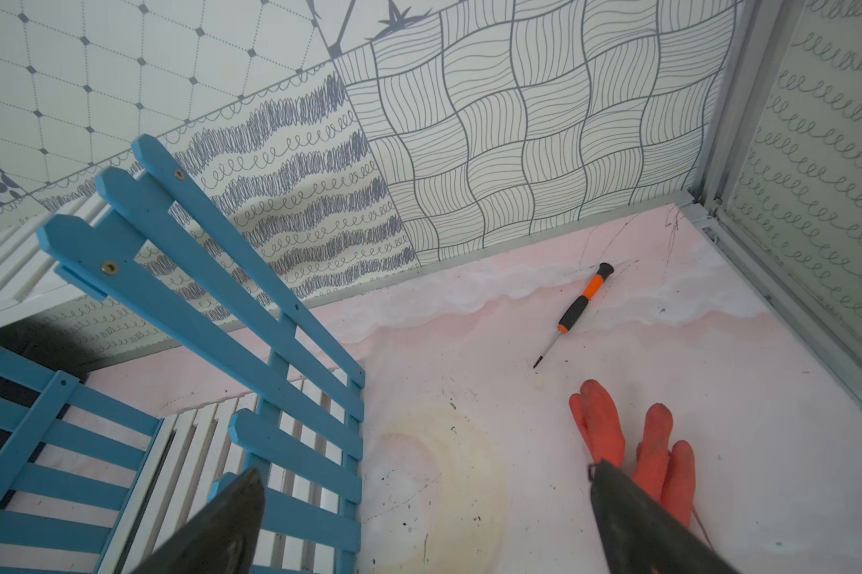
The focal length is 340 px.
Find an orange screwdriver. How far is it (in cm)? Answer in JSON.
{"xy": [605, 269], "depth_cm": 37.5}
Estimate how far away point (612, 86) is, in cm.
35.3
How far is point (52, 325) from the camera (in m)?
0.569
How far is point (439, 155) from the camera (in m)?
0.394
